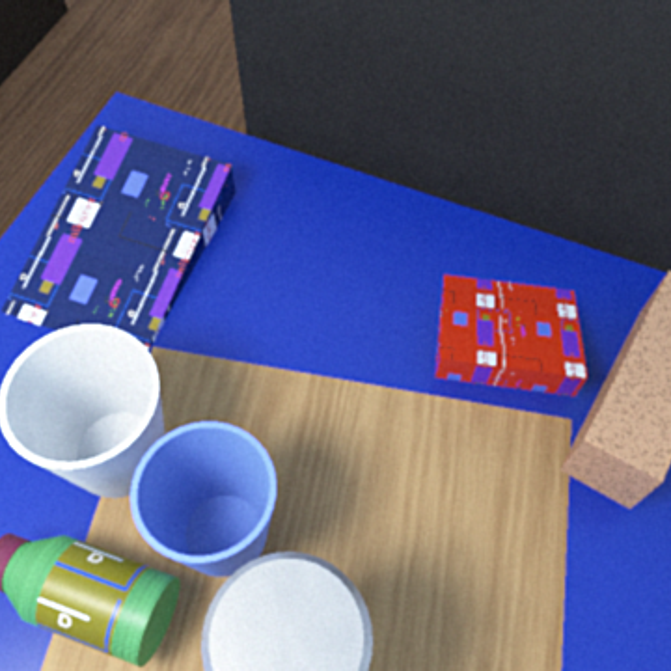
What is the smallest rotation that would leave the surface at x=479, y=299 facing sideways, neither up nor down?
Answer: Roughly 71 deg.
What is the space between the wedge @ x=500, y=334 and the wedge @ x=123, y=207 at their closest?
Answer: Roughly 17.1cm.
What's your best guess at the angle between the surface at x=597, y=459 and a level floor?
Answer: Roughly 89 deg.
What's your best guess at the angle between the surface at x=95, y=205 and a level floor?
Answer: Roughly 12 deg.
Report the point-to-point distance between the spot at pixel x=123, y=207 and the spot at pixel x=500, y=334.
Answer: Roughly 28.3cm.
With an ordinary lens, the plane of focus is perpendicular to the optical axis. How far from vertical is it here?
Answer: Roughly 61 deg.
